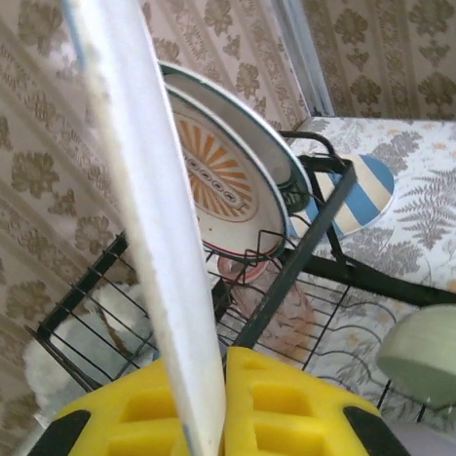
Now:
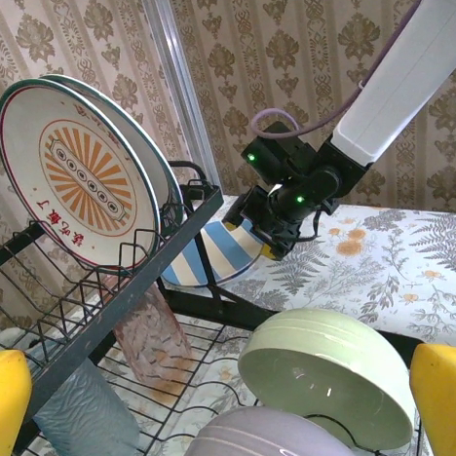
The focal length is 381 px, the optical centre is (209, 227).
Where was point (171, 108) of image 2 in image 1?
[270, 21]
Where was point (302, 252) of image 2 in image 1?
[439, 194]
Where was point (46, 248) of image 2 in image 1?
hidden
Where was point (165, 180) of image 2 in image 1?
[287, 167]
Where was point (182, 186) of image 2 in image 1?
[304, 158]
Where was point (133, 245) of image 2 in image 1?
[258, 245]
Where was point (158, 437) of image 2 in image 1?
hidden
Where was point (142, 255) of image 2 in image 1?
[268, 247]
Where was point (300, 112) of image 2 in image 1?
[442, 5]
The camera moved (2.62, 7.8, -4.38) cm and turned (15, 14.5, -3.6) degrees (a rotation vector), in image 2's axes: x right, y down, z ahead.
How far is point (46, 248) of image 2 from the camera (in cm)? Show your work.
In image 1: hidden, so can't triangulate
Depth ≈ 67.4 cm
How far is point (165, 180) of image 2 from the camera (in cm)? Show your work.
In image 1: (287, 167)
Lens distortion: small
Corrected for the turn = (287, 167) rotated by (-15, -14.5, 3.6) degrees = (189, 270)
Disparity in y = 270 - 180 = 90 px
Pixels from centre = 270 - 227 = 43 px
Depth = (focal length * move down - pixels from centre * move ahead) / disparity = (381 * 7.8 - 43 * (-4.38)) / 90 = (2971.8 - (-188.34)) / 90 = 3160.14 / 90 = 35.1 cm
